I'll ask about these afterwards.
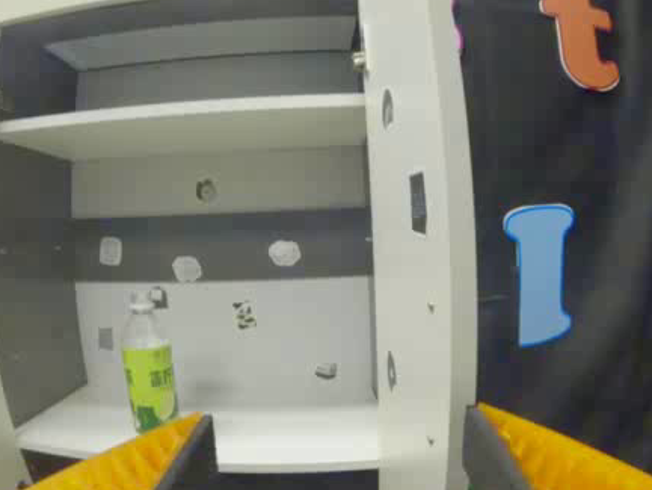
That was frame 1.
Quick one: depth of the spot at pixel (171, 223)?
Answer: 76.9 centimetres.
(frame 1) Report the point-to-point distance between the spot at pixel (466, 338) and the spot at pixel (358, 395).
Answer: 60.6 centimetres.
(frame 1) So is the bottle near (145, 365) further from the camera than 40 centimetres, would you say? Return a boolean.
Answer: True
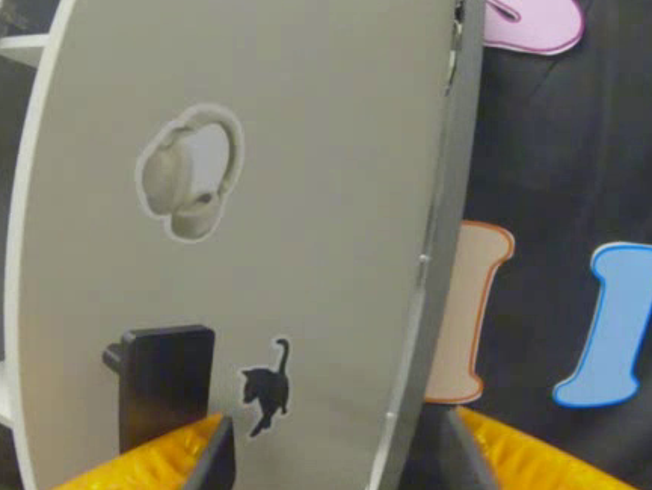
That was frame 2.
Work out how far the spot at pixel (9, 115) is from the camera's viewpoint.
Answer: 48.3 centimetres.
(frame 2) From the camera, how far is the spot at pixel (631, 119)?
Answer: 60.4 centimetres.
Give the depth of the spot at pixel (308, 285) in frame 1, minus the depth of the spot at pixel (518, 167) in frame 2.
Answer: 14.0 centimetres.
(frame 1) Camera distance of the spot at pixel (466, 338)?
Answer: 23.9 centimetres.
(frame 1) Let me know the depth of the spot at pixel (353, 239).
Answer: 78.1 centimetres.
